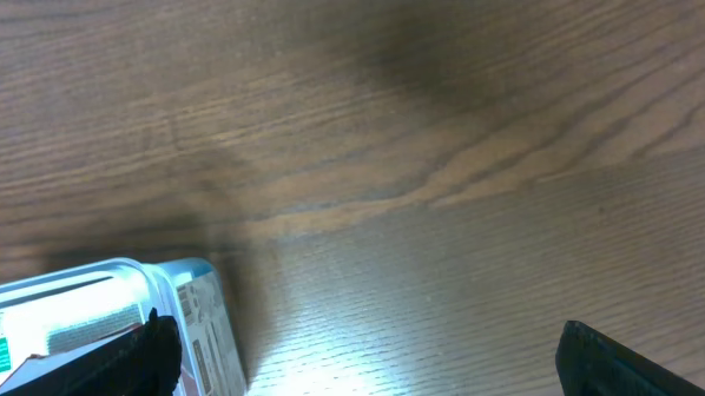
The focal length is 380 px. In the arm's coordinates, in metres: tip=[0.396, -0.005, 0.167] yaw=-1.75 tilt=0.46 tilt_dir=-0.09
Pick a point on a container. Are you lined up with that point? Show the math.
Container: pixel (60, 308)
Going straight down, the gripper lands at: (379, 268)
Offset right in the image ≈ -0.183 m
Offset up in the image ≈ -0.018 m
Image right, in the arm's axes = (cos(yaw), sin(yaw)) = (cos(-1.75), sin(-1.75)) = (-0.178, -0.984)
Image up, in the arm's axes = (-sin(yaw), cos(yaw)) = (0.984, -0.178)
Move = offset right * image right + offset up * image up = -0.183 * (-0.178, -0.984) + (-0.018) * (0.984, -0.178) = (0.015, 0.183) m
Target = tip + move = (0.396, -0.005) + (0.015, 0.183) = (0.411, 0.178) m
Distance to move = sqrt(0.015^2 + 0.183^2) = 0.184 m
Lined up (within 0.02 m)? 0.184 >= 0.02, so no
